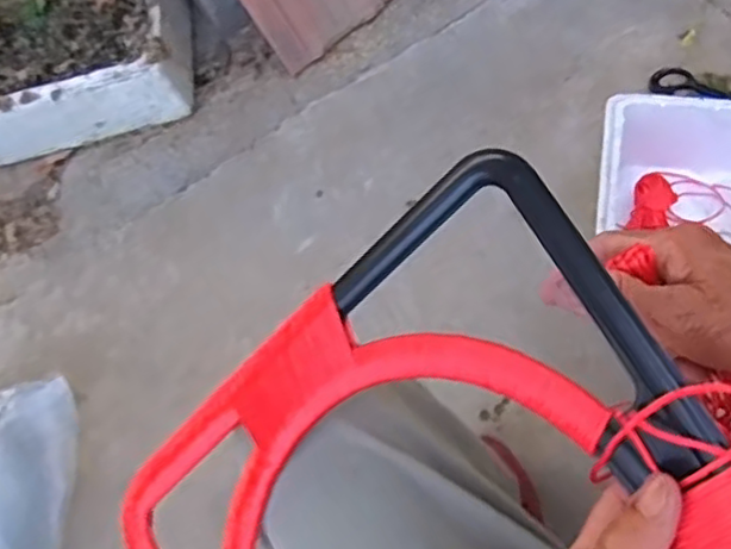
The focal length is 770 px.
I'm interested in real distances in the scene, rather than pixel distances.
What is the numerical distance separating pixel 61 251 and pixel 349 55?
46.6 cm

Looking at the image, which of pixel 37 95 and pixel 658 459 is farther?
pixel 37 95

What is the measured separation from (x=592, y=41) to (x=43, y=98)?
2.443 feet

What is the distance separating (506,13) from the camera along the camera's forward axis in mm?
1088

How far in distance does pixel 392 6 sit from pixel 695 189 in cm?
56.8

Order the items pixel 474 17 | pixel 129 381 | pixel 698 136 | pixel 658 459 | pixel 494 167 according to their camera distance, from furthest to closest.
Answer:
pixel 474 17, pixel 129 381, pixel 698 136, pixel 494 167, pixel 658 459

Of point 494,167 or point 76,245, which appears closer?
point 494,167

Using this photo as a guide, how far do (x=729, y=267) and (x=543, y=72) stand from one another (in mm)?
784

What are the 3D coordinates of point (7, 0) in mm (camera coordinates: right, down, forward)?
(-492, -396, 1184)

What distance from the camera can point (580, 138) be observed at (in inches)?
39.08

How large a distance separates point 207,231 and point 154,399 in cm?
21.6

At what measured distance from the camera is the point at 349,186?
103.7 cm

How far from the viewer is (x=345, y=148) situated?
3.439 feet

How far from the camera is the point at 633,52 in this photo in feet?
3.38

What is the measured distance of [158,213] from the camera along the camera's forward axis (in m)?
1.09

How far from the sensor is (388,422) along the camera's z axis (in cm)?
42.7

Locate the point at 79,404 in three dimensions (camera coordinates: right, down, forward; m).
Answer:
(-0.305, 0.137, 0.975)

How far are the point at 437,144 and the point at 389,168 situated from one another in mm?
72

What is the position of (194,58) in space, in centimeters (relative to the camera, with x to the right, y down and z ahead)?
(-25.2, -33.5, 122.9)

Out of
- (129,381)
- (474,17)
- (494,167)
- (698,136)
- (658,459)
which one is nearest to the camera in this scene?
(658,459)

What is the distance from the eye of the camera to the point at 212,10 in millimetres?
1193

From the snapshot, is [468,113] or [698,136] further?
[468,113]

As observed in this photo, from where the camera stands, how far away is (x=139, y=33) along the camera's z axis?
1112mm
